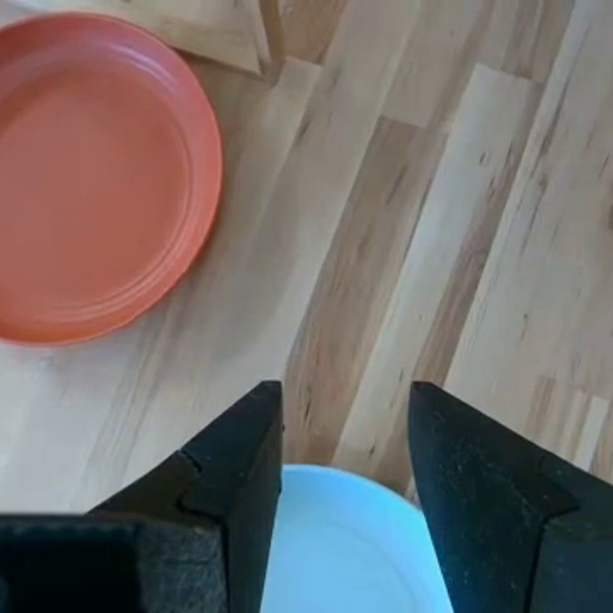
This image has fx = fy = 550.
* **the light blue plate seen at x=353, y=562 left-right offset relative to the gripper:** right 18 millimeters
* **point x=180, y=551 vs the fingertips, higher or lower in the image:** lower
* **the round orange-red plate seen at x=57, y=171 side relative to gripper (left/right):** left
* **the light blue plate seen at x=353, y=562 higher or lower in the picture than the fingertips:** lower
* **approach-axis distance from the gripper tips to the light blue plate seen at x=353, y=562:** 140 millimeters
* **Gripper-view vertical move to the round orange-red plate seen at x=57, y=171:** up
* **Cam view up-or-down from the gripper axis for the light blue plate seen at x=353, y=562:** down
